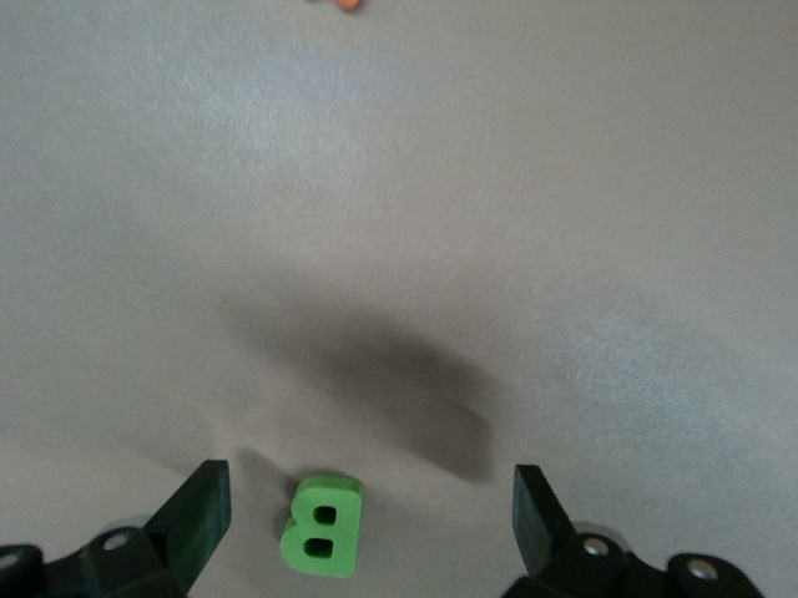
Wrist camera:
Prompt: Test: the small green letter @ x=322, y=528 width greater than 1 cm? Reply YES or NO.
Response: YES

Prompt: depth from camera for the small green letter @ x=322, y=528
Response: Around 15.6 cm

